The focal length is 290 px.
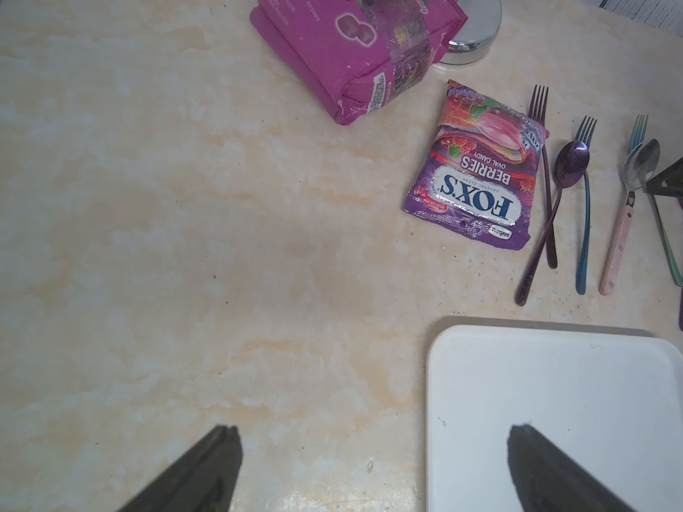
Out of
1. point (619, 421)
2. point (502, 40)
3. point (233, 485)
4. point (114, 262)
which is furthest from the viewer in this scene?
point (502, 40)

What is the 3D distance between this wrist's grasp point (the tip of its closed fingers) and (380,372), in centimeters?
16.1

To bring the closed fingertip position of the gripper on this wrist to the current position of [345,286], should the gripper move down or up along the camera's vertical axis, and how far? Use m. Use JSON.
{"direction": "up", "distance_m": 0.027}

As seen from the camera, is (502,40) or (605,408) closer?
(605,408)

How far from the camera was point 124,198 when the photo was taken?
0.832 feet

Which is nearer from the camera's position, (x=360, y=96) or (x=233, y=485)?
(x=233, y=485)

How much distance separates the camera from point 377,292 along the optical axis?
26.2 centimetres

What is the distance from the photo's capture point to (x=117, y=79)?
10.92 inches

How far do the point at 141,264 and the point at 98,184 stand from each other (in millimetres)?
74

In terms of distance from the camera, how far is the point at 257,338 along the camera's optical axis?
24.1cm

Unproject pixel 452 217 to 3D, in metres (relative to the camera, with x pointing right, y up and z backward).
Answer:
(0.111, 0.035, -0.278)

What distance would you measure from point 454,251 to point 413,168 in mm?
90

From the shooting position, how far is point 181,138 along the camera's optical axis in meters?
0.272

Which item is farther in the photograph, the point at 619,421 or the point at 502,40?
the point at 502,40

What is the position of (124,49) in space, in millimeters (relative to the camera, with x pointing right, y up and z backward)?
(-199, 178, -285)

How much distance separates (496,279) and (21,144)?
1.411ft

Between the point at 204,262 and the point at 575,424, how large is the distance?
1.224 ft

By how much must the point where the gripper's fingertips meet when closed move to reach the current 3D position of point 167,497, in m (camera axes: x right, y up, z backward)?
(-0.046, 0.003, 0.028)

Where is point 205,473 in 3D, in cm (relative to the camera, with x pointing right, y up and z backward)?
(-3.6, -5.4, -7.6)

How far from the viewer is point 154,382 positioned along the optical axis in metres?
0.224

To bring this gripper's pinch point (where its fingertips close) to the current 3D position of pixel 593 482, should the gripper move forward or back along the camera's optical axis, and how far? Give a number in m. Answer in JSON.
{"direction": "back", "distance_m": 0.033}

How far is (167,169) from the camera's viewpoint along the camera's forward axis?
0.264 meters

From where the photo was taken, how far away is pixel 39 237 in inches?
9.40

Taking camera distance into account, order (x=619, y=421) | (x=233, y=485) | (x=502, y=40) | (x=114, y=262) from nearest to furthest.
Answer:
(x=233, y=485) → (x=114, y=262) → (x=619, y=421) → (x=502, y=40)

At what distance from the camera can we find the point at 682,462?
0.266m

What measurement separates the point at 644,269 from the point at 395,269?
1.026ft

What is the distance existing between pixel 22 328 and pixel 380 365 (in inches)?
10.60
